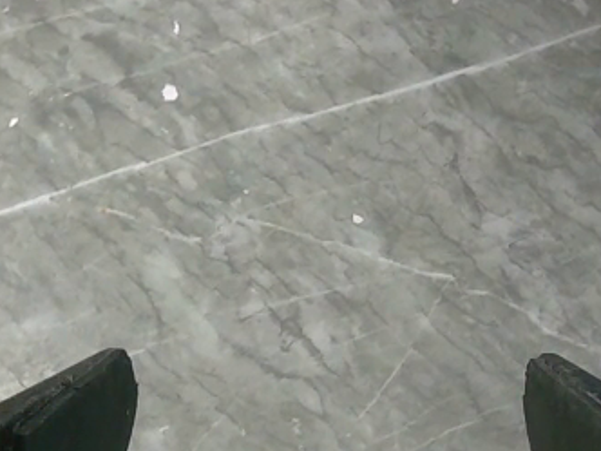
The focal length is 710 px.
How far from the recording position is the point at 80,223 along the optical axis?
0.306 metres

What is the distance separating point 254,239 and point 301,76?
74 mm

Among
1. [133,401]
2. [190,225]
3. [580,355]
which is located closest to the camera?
[133,401]

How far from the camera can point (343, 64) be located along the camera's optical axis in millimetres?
312

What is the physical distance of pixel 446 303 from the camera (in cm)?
28.6

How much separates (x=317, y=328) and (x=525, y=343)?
3.33 inches

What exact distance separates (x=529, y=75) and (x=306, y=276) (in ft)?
0.423

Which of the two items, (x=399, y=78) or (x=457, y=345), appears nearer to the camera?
(x=457, y=345)

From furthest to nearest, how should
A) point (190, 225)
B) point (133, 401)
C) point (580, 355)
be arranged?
point (190, 225)
point (580, 355)
point (133, 401)

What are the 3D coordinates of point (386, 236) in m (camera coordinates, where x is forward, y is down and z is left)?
(0.294, 0.005, -0.036)

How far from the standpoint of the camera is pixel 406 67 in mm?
310

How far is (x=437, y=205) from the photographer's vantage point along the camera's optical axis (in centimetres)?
29.5

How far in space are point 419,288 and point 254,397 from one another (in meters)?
0.080

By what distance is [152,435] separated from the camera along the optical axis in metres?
0.284

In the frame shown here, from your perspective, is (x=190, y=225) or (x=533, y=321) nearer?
(x=533, y=321)

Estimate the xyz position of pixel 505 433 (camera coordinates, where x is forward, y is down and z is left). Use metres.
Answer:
(0.273, 0.083, -0.082)

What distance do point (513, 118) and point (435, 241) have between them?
0.063 metres

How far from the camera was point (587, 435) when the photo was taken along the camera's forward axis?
4.24 inches

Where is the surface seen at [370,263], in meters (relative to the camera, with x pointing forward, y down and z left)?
(0.292, 0.016, -0.029)

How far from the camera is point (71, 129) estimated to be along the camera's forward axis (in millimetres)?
316

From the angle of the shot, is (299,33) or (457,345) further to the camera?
(299,33)

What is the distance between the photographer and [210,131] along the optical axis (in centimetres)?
31.1

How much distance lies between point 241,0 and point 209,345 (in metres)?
0.151
